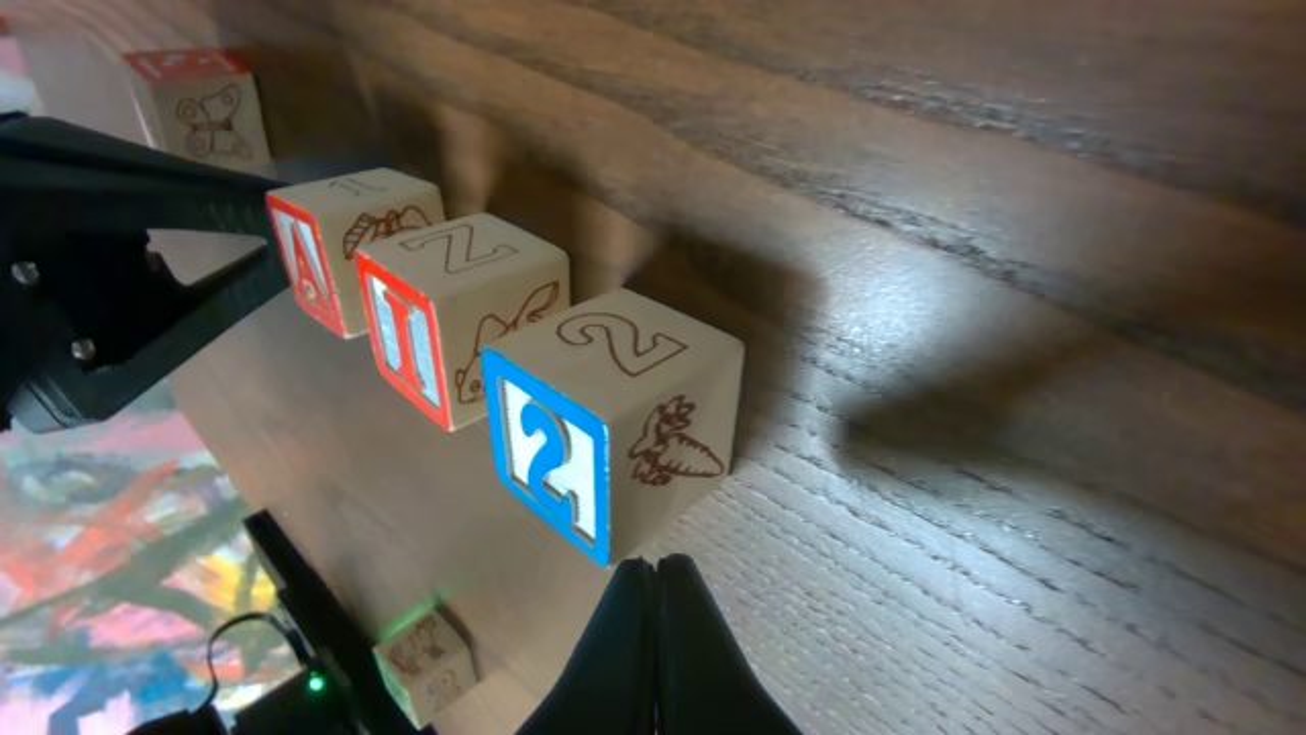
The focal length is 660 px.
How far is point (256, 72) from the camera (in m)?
0.206
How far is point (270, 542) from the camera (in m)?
0.572
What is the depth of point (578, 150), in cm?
11.3
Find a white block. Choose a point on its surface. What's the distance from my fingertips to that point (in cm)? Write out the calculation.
Where the fingertips would meet: at (645, 608), depth ≈ 9.5 cm
White block: at (423, 656), depth ≈ 28.1 cm
Forward = object depth − fingertip depth = 28.1 − 9.5 = 18.6 cm
Right of the fingertips ≈ -9.5 cm
Down from the fingertips ≈ 8.9 cm
Distance = √(forward² + right² + down²) = √(18.6² + (-9.5)² + 8.9²) = 22.7 cm
